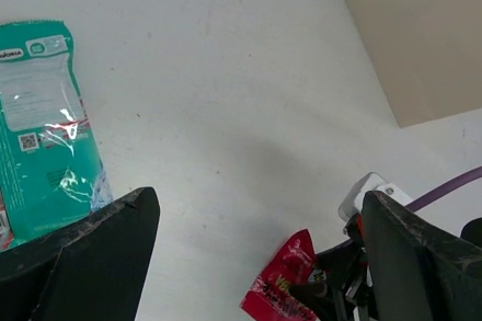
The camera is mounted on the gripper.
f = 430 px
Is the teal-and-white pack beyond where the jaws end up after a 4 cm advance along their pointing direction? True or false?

True

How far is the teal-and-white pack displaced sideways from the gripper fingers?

Left: 18.3 cm

